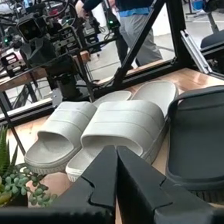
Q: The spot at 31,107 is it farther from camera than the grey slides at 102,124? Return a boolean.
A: true
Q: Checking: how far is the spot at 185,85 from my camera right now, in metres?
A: Roughly 0.660m from the viewpoint.
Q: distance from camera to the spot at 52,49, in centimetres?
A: Roughly 57.2cm.
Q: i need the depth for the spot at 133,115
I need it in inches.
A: Roughly 13.5in from the viewpoint.
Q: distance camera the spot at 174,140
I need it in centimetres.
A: The depth is 31.2cm.
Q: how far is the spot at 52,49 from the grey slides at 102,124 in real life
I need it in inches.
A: 12.1in or so.
